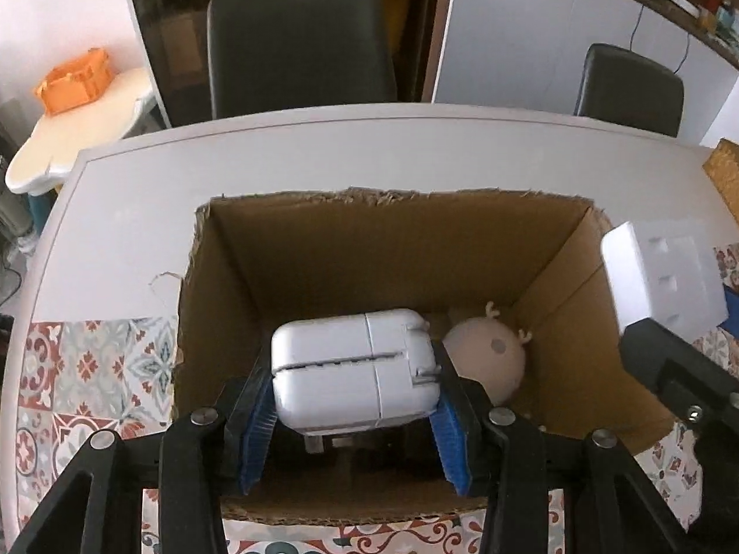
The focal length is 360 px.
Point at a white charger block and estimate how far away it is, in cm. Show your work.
Position in the image: (351, 373)
Edges: (272, 383), (436, 363)
Size in pixels = √((436 - 272)² + (383 - 363)²) = 165 px
Physical size ≈ 4.2 cm
Depth = focal length · physical size / size in pixels = 360 · 4.2 / 165 = 9.2 cm
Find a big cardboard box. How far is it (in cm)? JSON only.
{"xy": [274, 260], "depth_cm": 21.7}
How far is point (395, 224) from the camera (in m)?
0.196
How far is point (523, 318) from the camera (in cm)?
28.2
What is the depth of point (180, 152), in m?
0.421
